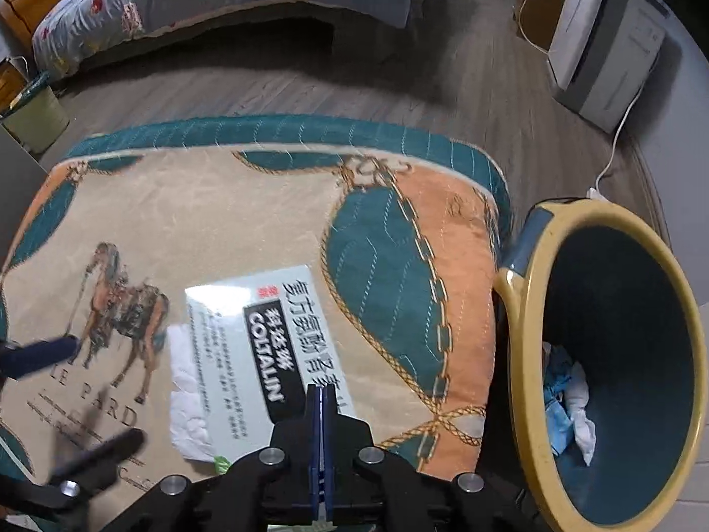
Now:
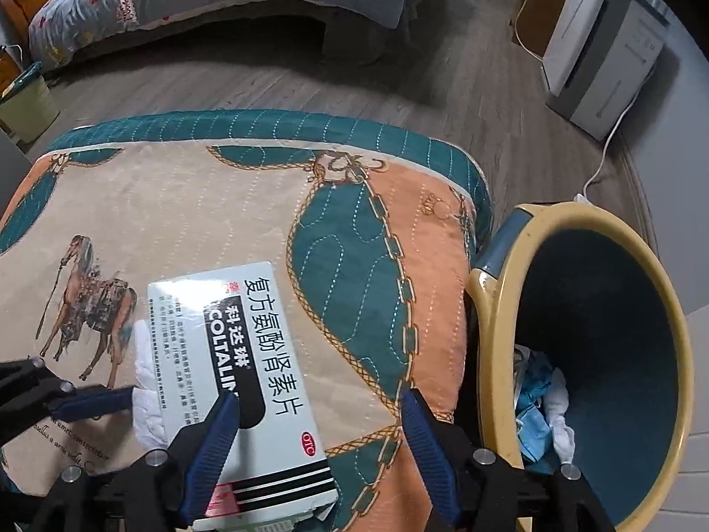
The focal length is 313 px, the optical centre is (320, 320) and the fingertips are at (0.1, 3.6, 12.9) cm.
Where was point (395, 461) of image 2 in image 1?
[433, 456]
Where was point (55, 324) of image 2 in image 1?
[83, 331]
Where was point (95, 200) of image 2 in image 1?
[119, 207]
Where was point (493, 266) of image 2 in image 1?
[519, 264]
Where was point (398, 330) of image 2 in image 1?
[433, 329]
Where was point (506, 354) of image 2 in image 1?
[536, 352]
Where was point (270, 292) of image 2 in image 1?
[309, 295]
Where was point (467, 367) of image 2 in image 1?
[497, 363]
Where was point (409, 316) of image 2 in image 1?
[443, 315]
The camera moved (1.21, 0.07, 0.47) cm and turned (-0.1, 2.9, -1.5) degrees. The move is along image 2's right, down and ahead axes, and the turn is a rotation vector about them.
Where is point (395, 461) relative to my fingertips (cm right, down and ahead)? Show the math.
In image 1: (433, 456)
Lens distortion: too large to triangulate
Depth by eye ≈ 14.2 cm
Right of the camera ≈ 3.7 cm
Down from the camera ≈ 7.1 cm
From the fingertips = (right, down, depth) - fingertips = (3.7, 7.1, 14.2) - (0.1, 3.6, 12.9) = (3.6, 3.5, 1.3) cm
Between the fingers? no
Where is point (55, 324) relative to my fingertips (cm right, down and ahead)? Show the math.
In image 1: (83, 331)
Lens distortion: too large to triangulate
Depth by eye ≈ 18.5 cm
Right of the camera ≈ -21.5 cm
Down from the camera ≈ 0.3 cm
From the fingertips = (right, down, depth) - fingertips = (-21.5, 0.3, 18.5) - (0.1, 3.6, 12.9) = (-21.6, -3.3, 5.6) cm
Between the fingers? no
